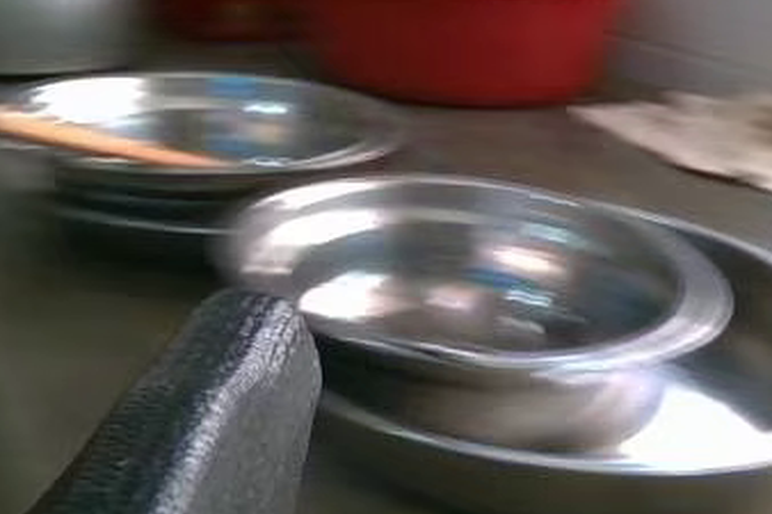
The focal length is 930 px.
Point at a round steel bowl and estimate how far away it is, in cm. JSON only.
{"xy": [464, 282], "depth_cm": 31.9}
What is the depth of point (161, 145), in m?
0.42
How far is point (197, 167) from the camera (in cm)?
31.5
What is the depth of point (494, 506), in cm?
22.8
